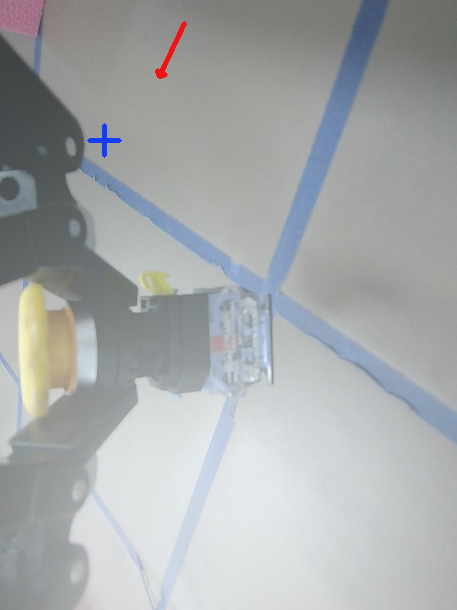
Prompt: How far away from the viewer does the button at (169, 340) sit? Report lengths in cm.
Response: 13.7 centimetres

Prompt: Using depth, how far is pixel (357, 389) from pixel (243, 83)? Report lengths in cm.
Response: 13.6 centimetres

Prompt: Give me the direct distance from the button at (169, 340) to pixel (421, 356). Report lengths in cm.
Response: 8.8 centimetres

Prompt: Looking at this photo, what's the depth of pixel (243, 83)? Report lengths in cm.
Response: 18.9 centimetres

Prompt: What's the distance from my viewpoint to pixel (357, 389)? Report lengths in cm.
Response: 17.6 centimetres

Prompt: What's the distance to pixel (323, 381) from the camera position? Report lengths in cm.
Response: 18.6 centimetres

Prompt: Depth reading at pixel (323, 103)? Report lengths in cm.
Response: 16.5 centimetres

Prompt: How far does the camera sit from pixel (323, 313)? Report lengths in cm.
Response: 18.0 centimetres

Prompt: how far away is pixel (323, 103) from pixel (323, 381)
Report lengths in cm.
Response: 10.9 centimetres

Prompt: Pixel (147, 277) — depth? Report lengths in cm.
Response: 15.9 centimetres

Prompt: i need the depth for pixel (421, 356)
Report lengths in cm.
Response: 15.5 centimetres

